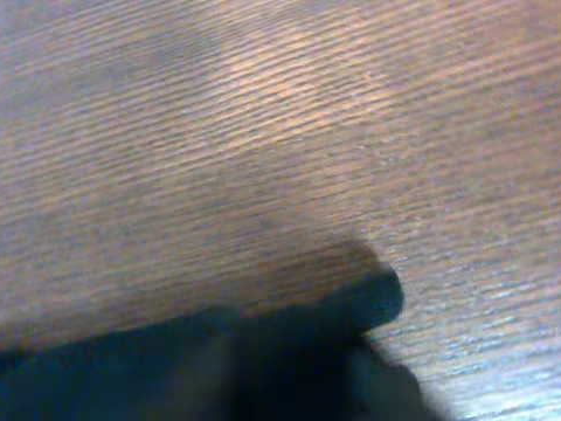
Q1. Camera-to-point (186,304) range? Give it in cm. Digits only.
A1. 11.2

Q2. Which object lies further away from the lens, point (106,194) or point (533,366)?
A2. point (106,194)

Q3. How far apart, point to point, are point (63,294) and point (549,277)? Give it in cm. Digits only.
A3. 14.1

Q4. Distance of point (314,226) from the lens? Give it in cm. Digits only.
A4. 11.1

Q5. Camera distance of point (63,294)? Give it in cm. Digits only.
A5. 11.7

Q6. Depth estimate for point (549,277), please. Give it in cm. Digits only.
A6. 10.0

